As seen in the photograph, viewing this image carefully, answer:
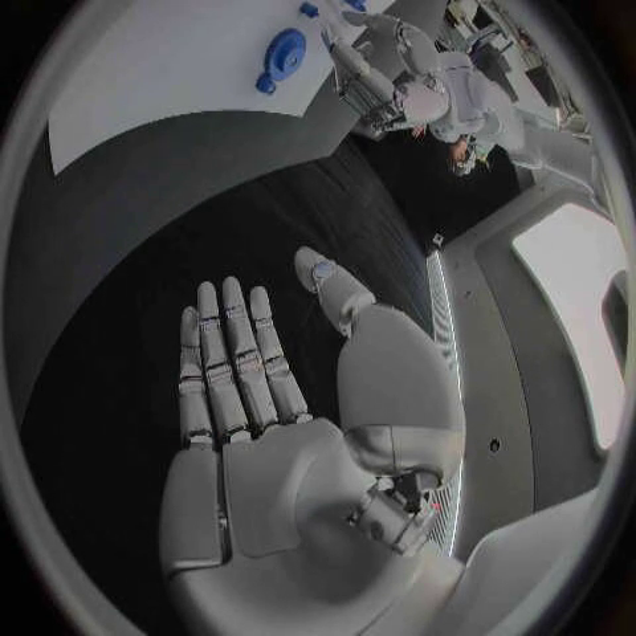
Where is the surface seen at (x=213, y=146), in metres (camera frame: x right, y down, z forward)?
(-0.142, -0.190, 0.182)

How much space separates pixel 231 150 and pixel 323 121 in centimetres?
30.4

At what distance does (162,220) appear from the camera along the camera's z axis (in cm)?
18.9

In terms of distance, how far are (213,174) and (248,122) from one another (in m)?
0.086

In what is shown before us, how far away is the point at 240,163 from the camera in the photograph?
0.871ft

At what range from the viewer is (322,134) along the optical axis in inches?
17.13

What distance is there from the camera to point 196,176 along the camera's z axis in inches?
7.74

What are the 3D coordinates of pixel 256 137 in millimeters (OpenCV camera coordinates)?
(-103, -250, 242)

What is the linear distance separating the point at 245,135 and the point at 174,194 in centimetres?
13.4

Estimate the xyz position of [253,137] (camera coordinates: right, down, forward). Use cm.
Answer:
(-10.6, -24.6, 23.6)

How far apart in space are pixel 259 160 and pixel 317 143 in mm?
267

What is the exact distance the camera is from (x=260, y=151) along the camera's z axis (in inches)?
11.26

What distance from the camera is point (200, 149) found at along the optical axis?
0.542 feet

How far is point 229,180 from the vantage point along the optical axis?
27.8cm

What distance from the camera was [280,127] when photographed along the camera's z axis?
27.1 centimetres

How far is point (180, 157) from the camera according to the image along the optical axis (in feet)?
0.482
